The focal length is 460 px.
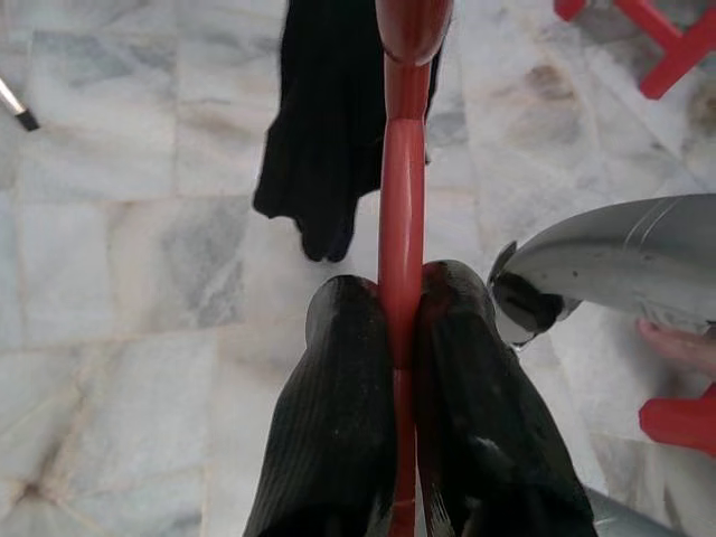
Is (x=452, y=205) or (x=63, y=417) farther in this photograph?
(x=452, y=205)

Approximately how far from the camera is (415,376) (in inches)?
3.08

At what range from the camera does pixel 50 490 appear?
669mm

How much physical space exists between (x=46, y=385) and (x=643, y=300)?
31.95 inches

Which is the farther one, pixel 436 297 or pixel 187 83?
pixel 187 83

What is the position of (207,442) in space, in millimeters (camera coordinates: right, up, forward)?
(-252, -282, 726)

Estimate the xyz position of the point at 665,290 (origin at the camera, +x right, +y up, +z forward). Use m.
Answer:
(0.195, -0.014, 0.287)

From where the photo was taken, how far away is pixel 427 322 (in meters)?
0.076

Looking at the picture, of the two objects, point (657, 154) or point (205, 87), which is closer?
point (205, 87)

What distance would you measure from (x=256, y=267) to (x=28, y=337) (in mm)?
375

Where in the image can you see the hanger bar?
(401, 213)

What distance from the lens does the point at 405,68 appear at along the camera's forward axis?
3.32 inches

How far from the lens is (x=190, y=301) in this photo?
778 millimetres

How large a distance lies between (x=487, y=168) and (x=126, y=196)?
708 mm

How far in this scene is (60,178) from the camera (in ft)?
2.584

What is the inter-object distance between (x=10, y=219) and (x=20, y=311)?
16.2 centimetres

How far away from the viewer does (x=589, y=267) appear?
0.342 metres

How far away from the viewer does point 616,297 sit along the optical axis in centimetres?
32.9
